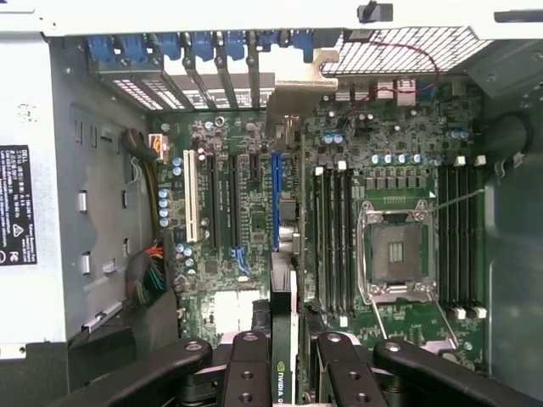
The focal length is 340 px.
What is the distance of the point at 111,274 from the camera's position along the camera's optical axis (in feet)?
0.78

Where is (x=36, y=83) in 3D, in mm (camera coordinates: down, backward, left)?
(-66, -176, 125)

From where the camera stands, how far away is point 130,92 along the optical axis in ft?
0.83

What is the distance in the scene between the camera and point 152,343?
0.24 m

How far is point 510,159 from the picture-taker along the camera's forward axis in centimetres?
29.6

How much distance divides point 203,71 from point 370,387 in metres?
0.21

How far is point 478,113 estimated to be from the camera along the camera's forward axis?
0.33 m

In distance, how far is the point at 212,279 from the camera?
0.33 meters

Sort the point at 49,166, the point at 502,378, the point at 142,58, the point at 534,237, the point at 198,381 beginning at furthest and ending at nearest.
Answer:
the point at 502,378
the point at 534,237
the point at 142,58
the point at 49,166
the point at 198,381

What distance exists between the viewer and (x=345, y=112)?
0.32 meters

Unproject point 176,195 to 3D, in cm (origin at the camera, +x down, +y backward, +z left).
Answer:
(-1.2, -32.2, 9.1)

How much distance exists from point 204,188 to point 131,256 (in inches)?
3.58

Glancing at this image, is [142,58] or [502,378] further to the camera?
[502,378]

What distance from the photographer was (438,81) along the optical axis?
0.31 meters

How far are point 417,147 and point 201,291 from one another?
25.5 centimetres

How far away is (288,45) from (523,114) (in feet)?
0.69

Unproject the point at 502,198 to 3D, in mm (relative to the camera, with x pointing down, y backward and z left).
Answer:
(-8, -308, -216)

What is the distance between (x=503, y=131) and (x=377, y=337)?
0.746 ft

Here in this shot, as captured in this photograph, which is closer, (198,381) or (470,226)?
(198,381)

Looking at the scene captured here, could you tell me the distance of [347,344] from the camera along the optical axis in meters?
0.10

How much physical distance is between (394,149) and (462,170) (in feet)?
0.23

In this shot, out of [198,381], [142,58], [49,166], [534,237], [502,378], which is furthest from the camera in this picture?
[502,378]

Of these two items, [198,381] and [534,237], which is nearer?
[198,381]
